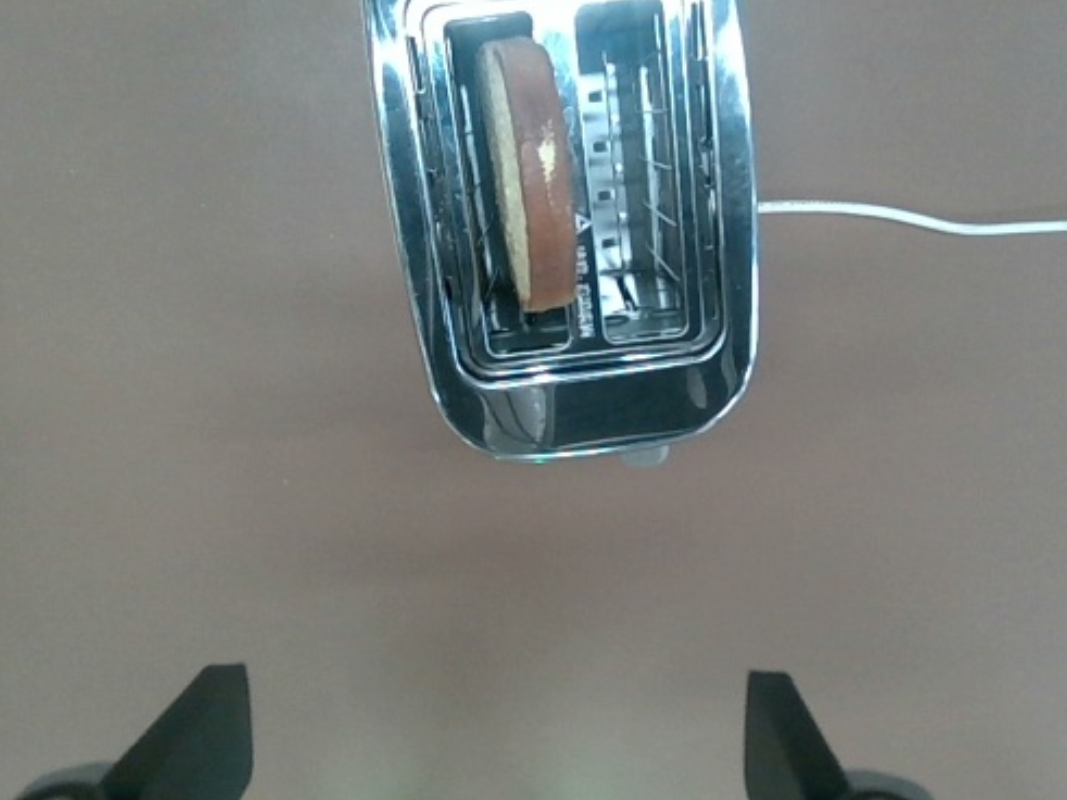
Query: Give the true size of the bread along its longest axis. In inches, please. Just the number.
Result: 3.9
Query: What's the z-distance of the bread from the camera (inches)? Just the number.
Result: 11.6
